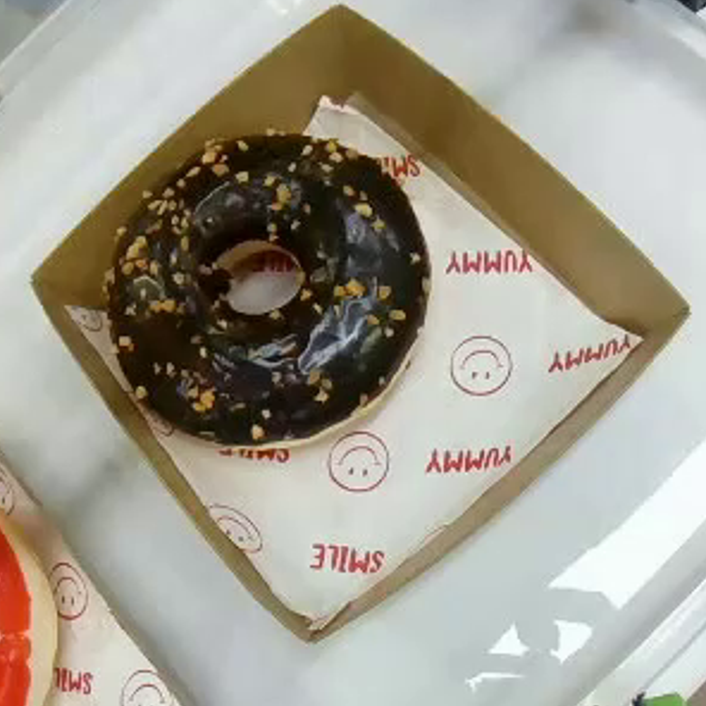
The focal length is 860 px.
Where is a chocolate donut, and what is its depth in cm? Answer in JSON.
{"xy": [239, 380], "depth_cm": 23.0}
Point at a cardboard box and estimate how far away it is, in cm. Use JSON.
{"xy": [344, 58], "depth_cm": 25.2}
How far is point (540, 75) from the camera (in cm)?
24.8
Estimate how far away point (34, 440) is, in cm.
26.9
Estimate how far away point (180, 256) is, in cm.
23.9
